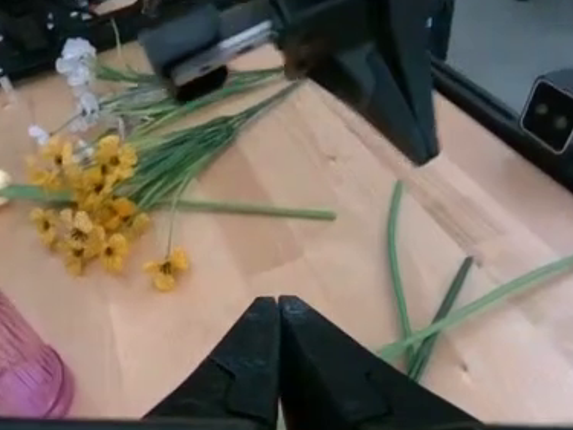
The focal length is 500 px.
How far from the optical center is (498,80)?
1.971m

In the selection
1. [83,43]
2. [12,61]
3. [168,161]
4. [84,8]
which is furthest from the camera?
[84,8]

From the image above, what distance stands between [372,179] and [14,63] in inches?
18.89

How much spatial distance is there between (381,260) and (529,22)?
2.292 meters

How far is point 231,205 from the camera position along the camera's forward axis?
15.41 inches

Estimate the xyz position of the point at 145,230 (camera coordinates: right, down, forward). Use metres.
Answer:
(-0.113, 0.012, 0.386)

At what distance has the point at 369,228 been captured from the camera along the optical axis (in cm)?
36.6

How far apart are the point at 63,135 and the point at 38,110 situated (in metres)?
0.074

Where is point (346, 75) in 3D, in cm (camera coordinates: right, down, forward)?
(2.5, -6.0, 22.3)

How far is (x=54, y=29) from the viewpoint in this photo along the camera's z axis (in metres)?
0.605

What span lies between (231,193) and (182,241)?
60 millimetres

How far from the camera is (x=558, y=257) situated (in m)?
0.336

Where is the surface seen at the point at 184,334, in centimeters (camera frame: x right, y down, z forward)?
(-6.7, 7.8, 31.3)

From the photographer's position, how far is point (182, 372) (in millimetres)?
294

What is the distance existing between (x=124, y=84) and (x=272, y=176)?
10.21 inches

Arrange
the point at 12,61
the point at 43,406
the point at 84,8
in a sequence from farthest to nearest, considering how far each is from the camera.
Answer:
the point at 84,8 > the point at 12,61 > the point at 43,406

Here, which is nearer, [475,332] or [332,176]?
[475,332]

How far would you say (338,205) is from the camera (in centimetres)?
38.6

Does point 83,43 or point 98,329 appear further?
point 83,43

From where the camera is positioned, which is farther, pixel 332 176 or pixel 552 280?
pixel 332 176

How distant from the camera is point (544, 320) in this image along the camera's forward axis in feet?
0.998

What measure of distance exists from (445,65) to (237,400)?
0.493 m

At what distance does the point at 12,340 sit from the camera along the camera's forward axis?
240 mm
